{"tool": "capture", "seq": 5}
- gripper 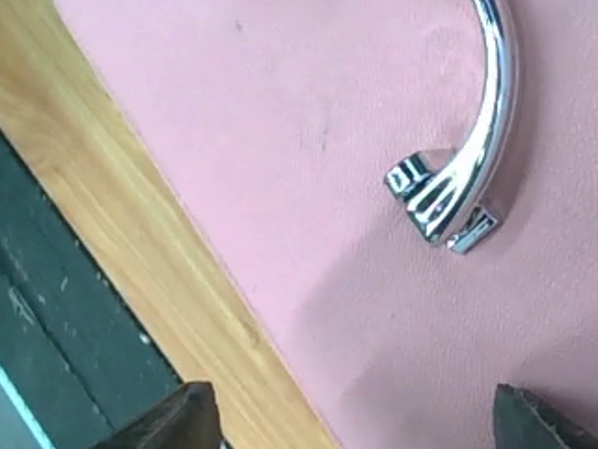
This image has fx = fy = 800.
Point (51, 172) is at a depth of 49.5 cm.
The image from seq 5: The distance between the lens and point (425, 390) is 15.6 cm.
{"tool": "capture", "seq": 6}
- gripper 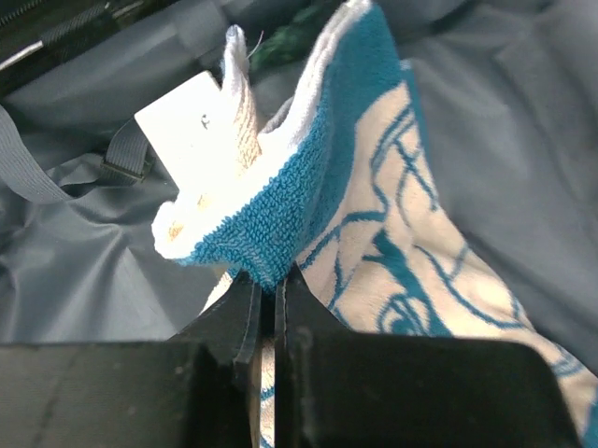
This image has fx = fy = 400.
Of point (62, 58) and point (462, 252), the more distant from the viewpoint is point (462, 252).
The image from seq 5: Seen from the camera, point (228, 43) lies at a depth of 17.9 cm.
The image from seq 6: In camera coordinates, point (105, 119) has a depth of 21.8 cm.
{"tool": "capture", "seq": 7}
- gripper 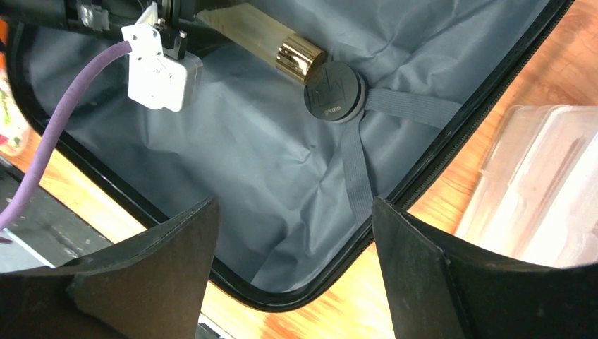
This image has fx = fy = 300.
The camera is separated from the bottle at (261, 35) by 32.5 cm.
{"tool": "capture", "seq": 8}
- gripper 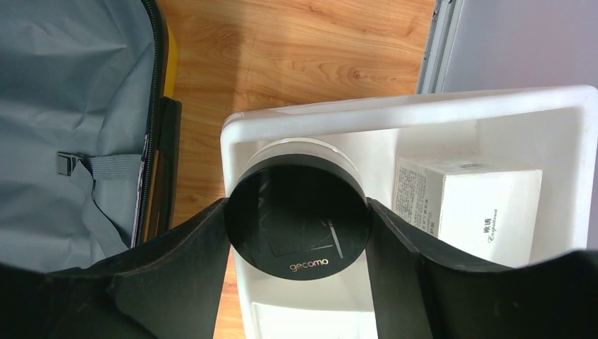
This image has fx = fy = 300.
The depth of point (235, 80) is 35.5 cm.
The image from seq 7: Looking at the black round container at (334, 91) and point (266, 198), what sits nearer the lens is the black round container at (334, 91).
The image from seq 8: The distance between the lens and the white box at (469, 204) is 15.1 cm.
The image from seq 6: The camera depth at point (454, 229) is 28.0 cm.
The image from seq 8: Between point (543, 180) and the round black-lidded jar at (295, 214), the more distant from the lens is point (543, 180).
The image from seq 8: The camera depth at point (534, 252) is 16.2 cm.
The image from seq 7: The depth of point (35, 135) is 48.9 cm.
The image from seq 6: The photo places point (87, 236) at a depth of 24.3 cm.
